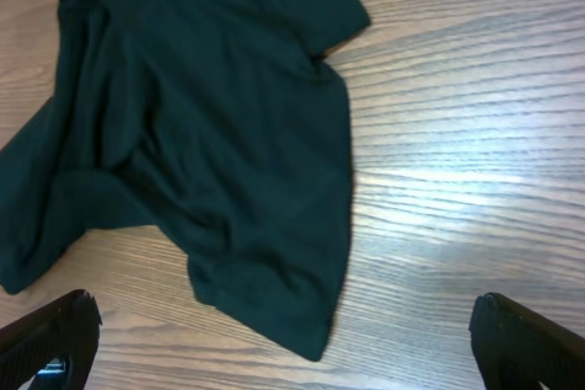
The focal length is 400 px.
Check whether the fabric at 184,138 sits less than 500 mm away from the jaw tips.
yep

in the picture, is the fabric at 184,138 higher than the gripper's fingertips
yep

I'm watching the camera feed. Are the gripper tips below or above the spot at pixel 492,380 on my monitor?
above

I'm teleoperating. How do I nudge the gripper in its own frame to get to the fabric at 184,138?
101 mm left / 68 mm down / 301 mm forward

